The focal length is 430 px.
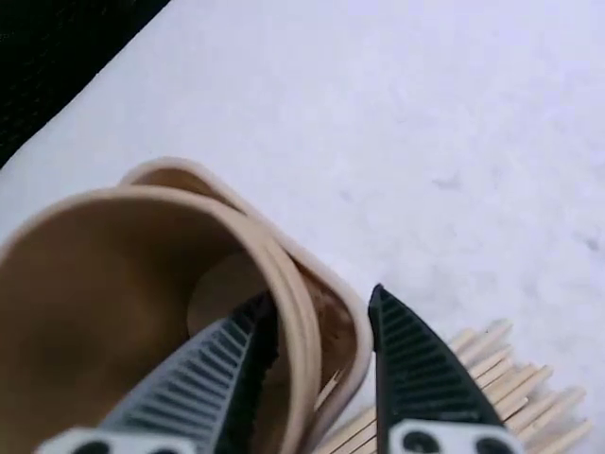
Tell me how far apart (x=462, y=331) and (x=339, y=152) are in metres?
0.12

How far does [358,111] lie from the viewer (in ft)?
0.88

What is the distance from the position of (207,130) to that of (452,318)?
0.19m

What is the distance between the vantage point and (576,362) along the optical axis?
0.21m

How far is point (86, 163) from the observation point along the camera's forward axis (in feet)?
0.99

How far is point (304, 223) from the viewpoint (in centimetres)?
26.0

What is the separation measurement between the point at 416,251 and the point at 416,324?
0.445 feet

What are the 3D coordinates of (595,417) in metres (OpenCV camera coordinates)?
(0.144, 0.093, 0.208)

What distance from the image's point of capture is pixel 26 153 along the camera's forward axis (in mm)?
314

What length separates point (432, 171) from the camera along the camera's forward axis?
0.820 ft

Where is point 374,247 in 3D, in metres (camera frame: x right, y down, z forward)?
(0.043, 0.012, 0.248)

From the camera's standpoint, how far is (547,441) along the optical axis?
0.21m

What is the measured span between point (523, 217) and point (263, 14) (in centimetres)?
21.3

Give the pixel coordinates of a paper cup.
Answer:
(113,275)

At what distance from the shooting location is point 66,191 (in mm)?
299
